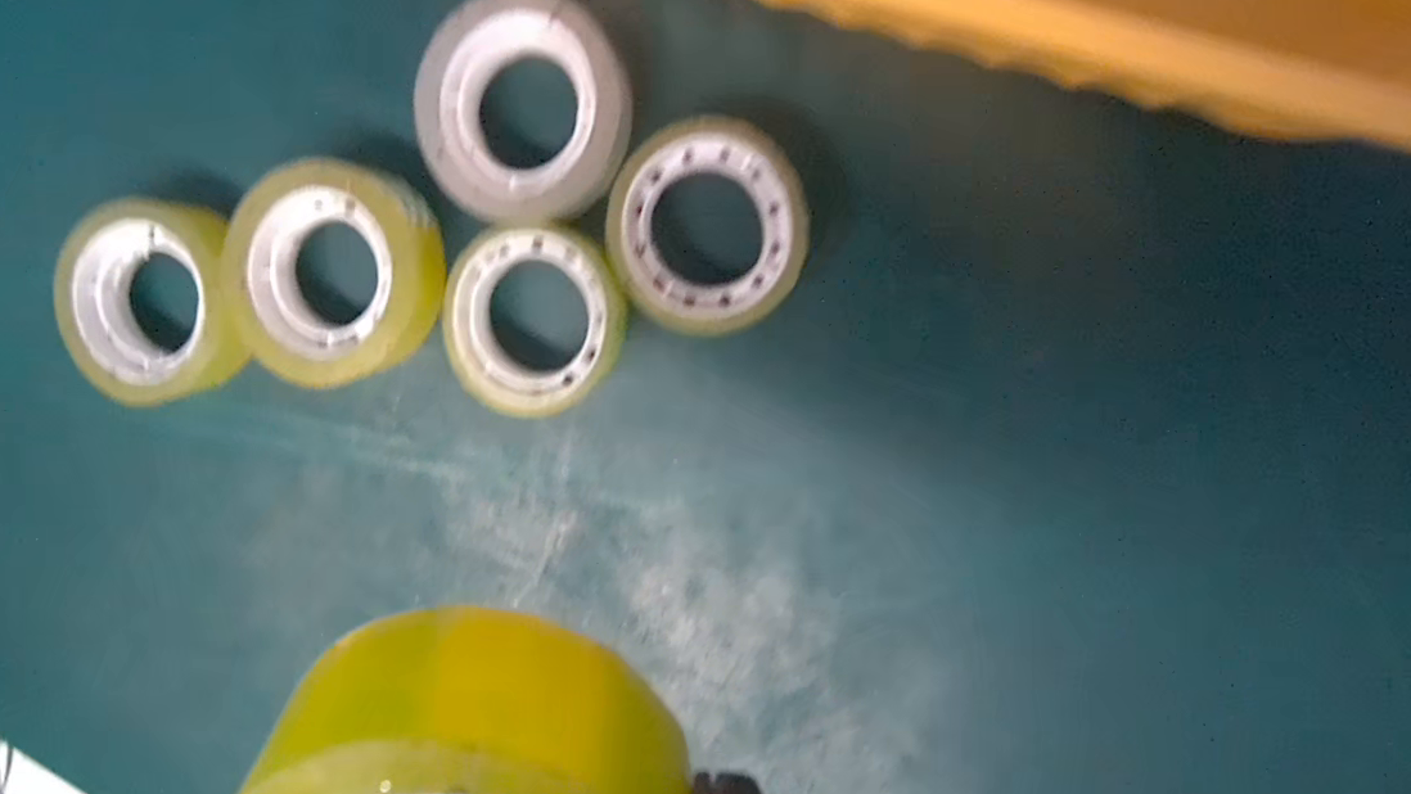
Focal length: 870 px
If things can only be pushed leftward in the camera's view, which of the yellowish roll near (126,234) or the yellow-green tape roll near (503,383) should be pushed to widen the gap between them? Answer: the yellowish roll
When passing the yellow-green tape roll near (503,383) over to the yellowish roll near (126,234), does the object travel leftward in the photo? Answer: yes
